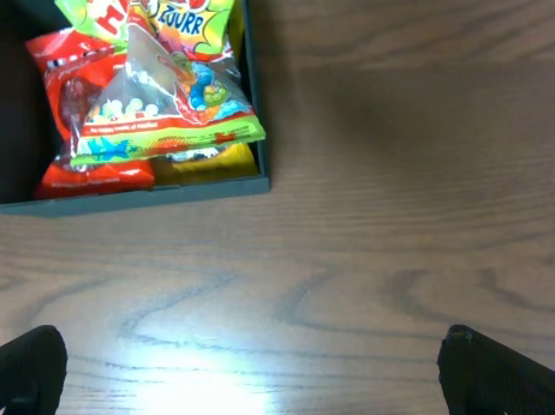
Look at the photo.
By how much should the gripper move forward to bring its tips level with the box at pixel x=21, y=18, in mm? 291 mm
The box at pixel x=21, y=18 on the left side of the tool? Yes
